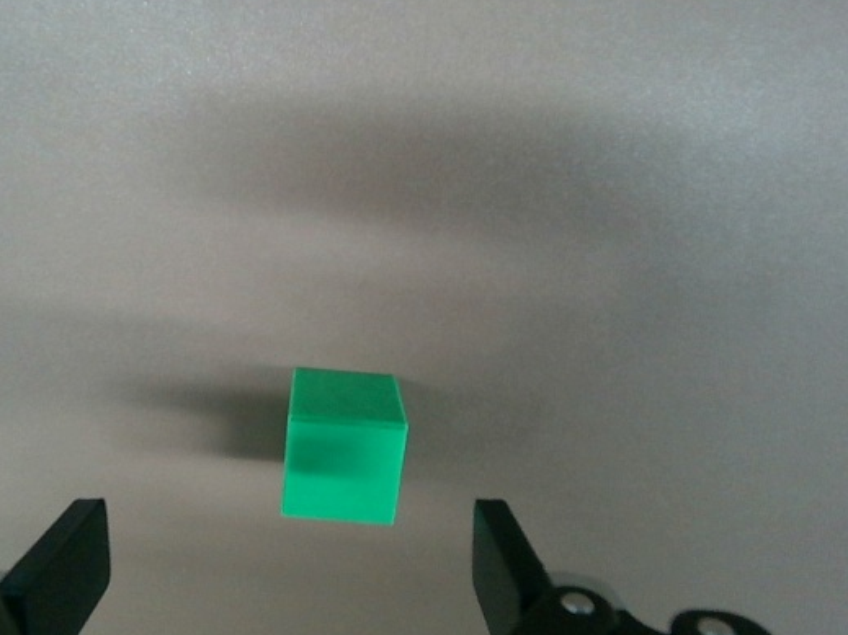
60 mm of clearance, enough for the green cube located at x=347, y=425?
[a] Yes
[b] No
[a] Yes
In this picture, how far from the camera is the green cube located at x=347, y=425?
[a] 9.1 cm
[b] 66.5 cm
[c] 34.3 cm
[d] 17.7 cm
[d] 17.7 cm
